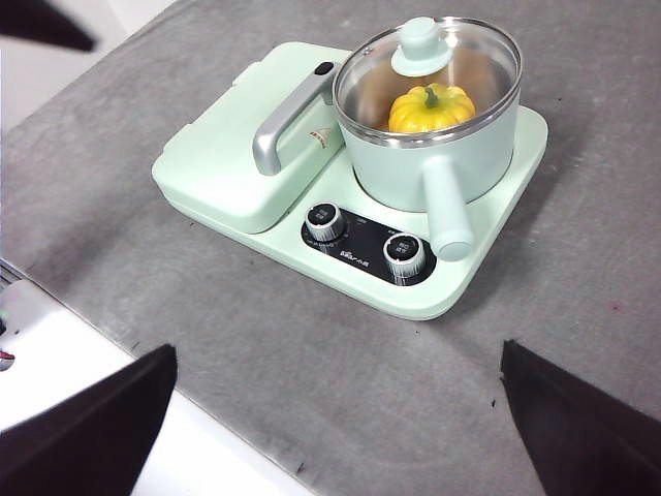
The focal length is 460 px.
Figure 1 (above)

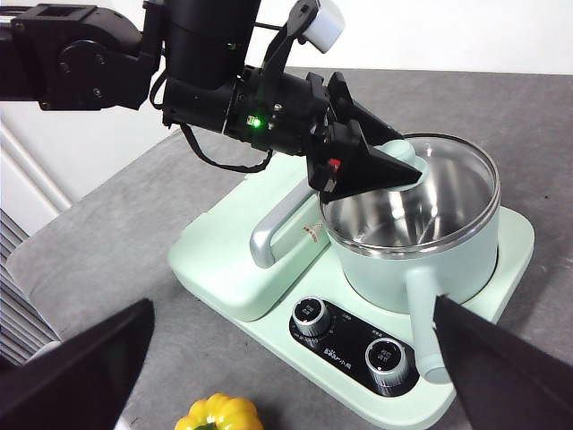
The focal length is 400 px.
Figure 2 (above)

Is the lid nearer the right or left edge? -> right
